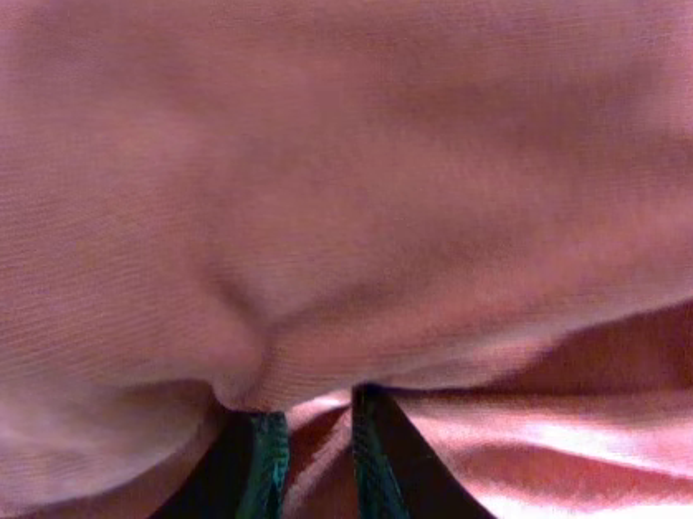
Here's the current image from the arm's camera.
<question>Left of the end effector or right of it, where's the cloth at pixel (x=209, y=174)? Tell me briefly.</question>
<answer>Compared with the jaws, the cloth at pixel (x=209, y=174) is off to the left.</answer>
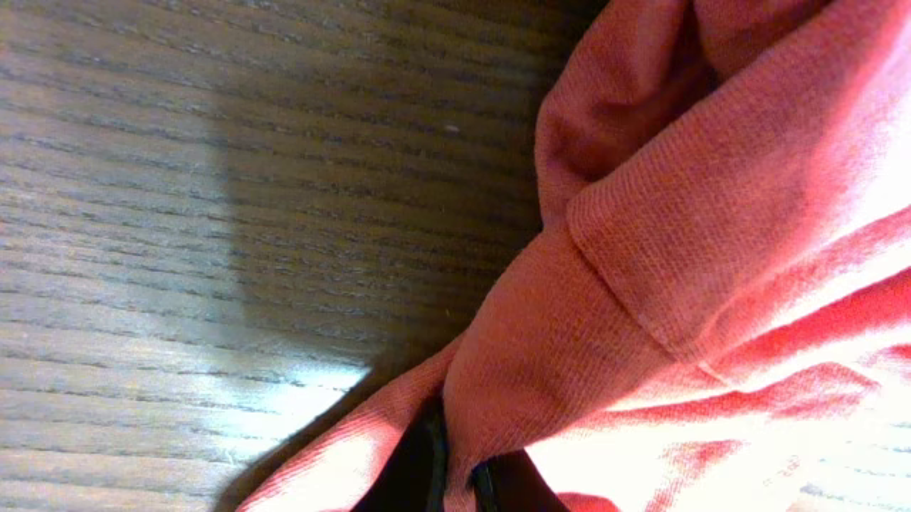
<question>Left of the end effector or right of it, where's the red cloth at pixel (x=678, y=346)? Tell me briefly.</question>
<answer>Compared with the jaws, the red cloth at pixel (x=678, y=346) is off to the right.</answer>
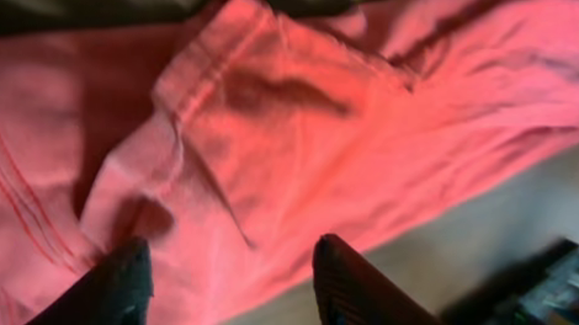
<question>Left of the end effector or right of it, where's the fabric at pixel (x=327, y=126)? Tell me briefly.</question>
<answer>Compared with the jaws, the fabric at pixel (x=327, y=126) is off to the right.</answer>
